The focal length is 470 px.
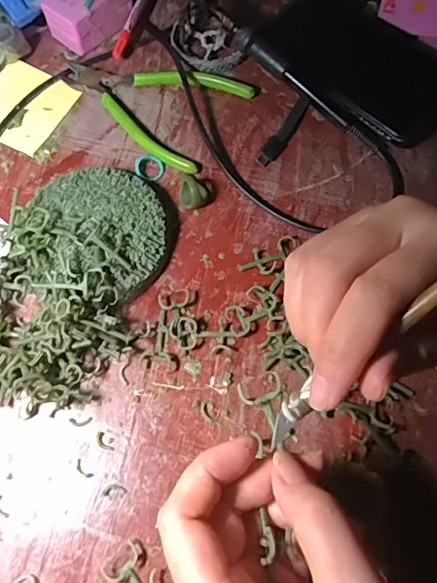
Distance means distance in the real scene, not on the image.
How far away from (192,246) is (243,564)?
199 mm

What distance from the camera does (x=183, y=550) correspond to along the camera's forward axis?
0.19 metres

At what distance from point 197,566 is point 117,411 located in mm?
134

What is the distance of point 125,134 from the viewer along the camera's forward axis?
0.37 meters

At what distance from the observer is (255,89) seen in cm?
38.5

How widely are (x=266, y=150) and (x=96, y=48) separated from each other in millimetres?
189

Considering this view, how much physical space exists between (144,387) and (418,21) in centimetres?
36.9

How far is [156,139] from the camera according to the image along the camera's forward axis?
374 millimetres

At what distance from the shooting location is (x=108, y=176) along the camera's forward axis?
336 millimetres

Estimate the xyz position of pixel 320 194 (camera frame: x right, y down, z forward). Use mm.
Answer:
(77, -75, 354)

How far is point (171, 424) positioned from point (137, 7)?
1.163ft

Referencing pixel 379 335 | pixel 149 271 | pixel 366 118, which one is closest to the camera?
pixel 379 335

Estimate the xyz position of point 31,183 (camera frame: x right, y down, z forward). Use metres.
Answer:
(-0.146, -0.086, 0.360)

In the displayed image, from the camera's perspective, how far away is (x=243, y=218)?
0.35 metres

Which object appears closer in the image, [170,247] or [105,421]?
[105,421]

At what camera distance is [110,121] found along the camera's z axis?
1.238 feet

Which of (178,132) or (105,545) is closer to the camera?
(105,545)

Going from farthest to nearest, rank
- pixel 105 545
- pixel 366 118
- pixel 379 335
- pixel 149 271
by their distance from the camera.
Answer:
pixel 366 118, pixel 149 271, pixel 105 545, pixel 379 335

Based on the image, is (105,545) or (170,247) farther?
(170,247)

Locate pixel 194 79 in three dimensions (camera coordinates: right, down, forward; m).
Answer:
(-0.021, -0.182, 0.386)

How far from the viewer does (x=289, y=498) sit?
200mm

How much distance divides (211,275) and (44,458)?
0.15 meters

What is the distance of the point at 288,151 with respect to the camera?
1.206 ft
